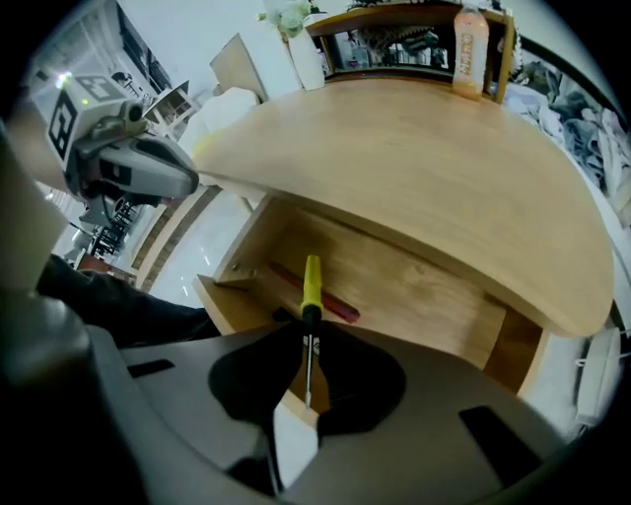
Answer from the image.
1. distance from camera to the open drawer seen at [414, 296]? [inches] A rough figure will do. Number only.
6
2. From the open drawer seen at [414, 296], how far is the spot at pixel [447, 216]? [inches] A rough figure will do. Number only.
5
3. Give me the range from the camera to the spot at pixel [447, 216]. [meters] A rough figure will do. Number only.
0.07
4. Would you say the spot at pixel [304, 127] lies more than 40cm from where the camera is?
No.
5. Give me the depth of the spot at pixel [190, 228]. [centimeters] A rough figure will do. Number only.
105
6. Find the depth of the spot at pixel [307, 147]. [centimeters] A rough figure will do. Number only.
14
